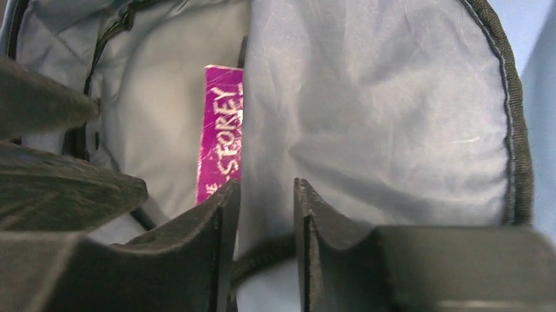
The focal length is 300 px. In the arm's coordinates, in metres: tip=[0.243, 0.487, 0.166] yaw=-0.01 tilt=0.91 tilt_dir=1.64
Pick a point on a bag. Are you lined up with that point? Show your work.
Bag: pixel (385, 117)
Going straight down, the gripper lands at: (273, 180)
Gap right in the picture ≈ 0.068 m
Gap up in the picture ≈ 0.037 m
Picture right, in the arm's axes = (cos(yaw), sin(yaw)) = (cos(-0.01), sin(-0.01)) = (1.000, -0.010)
Picture up, in the arm's axes = (-sin(yaw), cos(yaw)) = (0.010, 1.000)
Move = gap right · picture right + gap up · picture up = 0.068 · (1.000, -0.010) + 0.037 · (0.010, 1.000) = (0.068, 0.036) m
New position = tip + move = (0.243, 0.487) + (0.068, 0.036) = (0.311, 0.523) m
Distance to move = √(0.068² + 0.036²) = 0.077 m
Lined up (within 0.02 m)? 0.077 ≥ 0.02, so no
